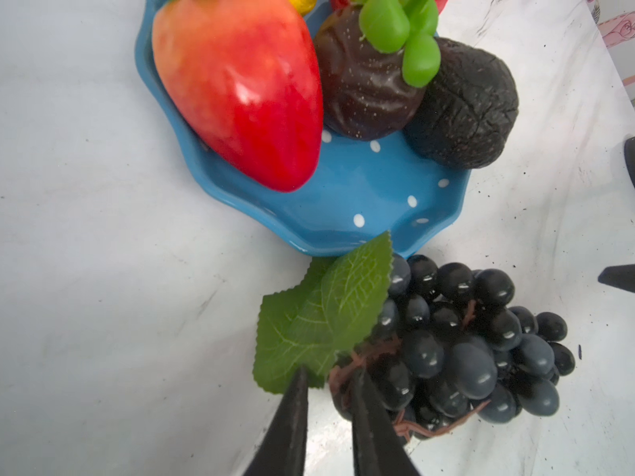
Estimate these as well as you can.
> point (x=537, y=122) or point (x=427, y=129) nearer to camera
point (x=427, y=129)
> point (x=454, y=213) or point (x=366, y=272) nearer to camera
point (x=366, y=272)
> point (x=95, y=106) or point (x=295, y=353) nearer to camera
point (x=295, y=353)
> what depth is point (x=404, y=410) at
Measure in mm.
110
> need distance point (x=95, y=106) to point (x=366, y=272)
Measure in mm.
132
